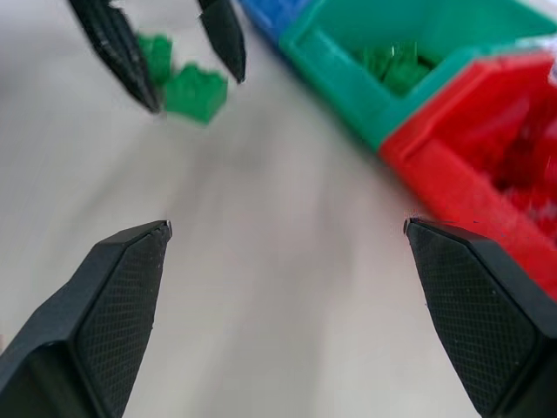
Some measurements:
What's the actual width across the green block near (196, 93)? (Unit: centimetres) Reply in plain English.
It measures about 3.8 centimeters.

